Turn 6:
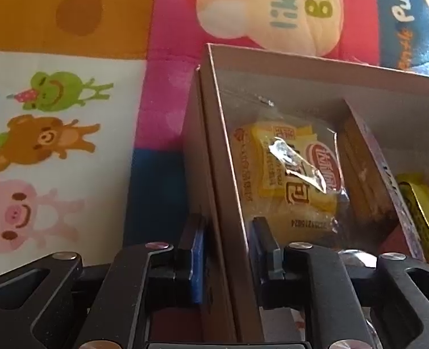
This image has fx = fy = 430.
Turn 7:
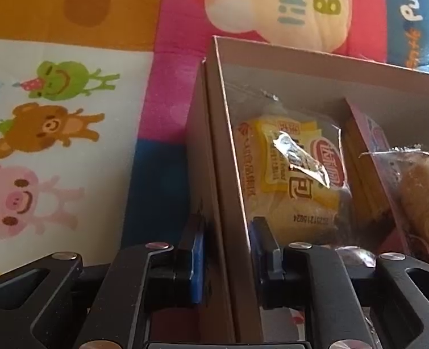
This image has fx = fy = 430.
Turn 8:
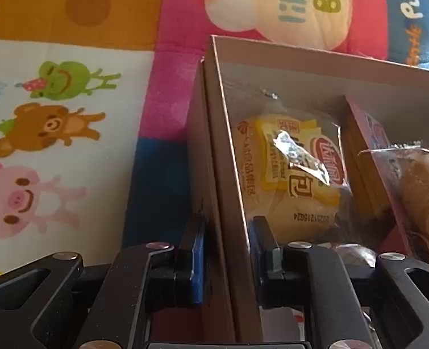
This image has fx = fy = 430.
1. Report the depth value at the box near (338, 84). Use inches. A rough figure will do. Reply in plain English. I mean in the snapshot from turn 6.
Looks like 9in.
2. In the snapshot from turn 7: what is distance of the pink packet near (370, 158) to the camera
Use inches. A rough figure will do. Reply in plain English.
8in.
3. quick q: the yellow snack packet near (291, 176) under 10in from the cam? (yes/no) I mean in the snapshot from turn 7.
yes
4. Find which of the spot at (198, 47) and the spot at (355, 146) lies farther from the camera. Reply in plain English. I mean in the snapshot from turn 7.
The spot at (198, 47), I'd say.
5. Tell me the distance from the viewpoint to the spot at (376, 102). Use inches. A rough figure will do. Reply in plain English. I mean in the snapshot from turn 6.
It's roughly 10in from the lens.
